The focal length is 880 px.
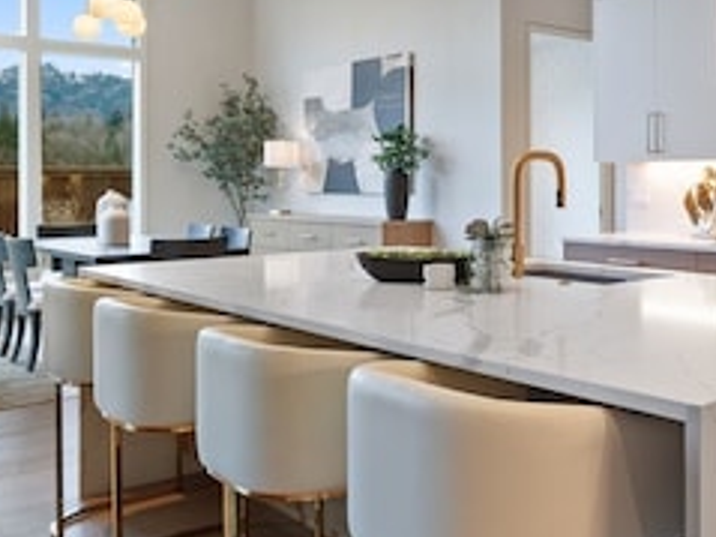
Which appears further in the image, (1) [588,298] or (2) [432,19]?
(2) [432,19]

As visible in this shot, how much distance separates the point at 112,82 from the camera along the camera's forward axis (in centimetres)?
854

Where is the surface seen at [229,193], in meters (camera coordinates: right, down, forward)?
(-1.12, -0.73, 8.79)

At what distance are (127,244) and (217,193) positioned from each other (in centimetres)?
337

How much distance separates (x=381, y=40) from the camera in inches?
279

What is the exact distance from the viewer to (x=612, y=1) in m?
4.49

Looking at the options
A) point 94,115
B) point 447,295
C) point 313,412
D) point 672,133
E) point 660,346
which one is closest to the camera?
point 660,346

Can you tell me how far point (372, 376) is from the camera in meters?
1.53

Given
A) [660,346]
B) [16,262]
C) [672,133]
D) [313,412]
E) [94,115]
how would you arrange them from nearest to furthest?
1. [660,346]
2. [313,412]
3. [672,133]
4. [16,262]
5. [94,115]

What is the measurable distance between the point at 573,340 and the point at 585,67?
5.81 m

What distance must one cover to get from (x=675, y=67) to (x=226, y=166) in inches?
205

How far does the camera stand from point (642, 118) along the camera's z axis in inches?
173

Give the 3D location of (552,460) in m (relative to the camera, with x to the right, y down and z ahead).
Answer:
(0.29, 0.28, 1.29)

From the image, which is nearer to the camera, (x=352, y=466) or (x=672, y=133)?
(x=352, y=466)

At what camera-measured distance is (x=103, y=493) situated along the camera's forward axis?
354 centimetres

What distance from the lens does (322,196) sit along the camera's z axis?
8.01 meters

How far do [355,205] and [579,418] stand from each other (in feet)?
20.7

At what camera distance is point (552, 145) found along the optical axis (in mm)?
7112

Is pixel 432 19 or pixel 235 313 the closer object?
pixel 235 313

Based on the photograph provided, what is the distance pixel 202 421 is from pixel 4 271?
15.6 feet

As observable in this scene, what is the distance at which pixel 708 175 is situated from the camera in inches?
174

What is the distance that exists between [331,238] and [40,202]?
104 inches

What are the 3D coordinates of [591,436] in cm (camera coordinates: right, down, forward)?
(35, 25, 130)
